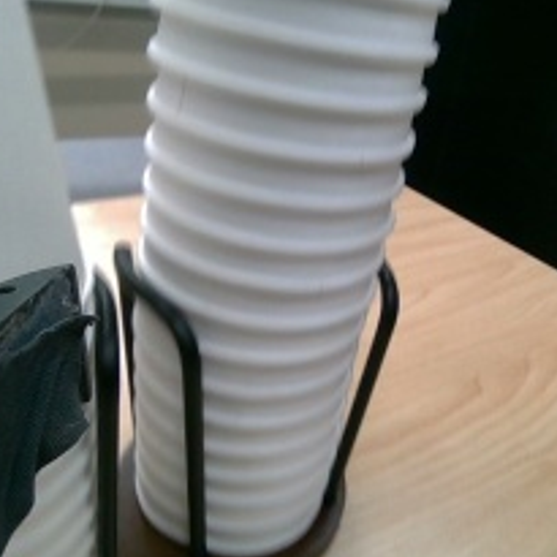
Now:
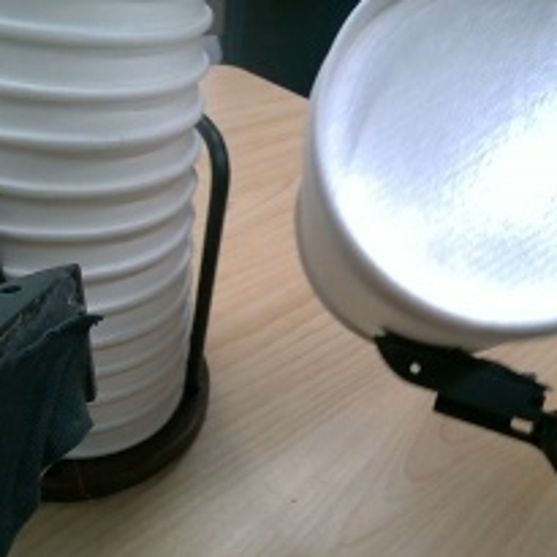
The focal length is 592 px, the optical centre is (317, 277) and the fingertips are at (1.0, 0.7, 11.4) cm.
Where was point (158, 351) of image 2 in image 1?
[308, 457]
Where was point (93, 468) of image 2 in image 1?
out of view
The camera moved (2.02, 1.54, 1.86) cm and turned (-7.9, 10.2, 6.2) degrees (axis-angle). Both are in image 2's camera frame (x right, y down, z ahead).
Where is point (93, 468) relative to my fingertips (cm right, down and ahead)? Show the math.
In image 1: out of view, so can't triangulate
Estimated depth: about 22.4 cm
Right of the camera = (x - centre x) * depth / focal length = (93 - 317) * 22.4 / 592 = -8.5 cm
Down from the camera = (y - centre y) * depth / focal length = (468 - 277) * 22.4 / 592 = 7.2 cm
Offset = (right, down, depth) - fingertips = (-8.5, 7.2, 22.4) - (1.0, 0.7, 11.4) = (-9.5, 6.5, 11.0) cm
Is that point where the fingertips would close? no
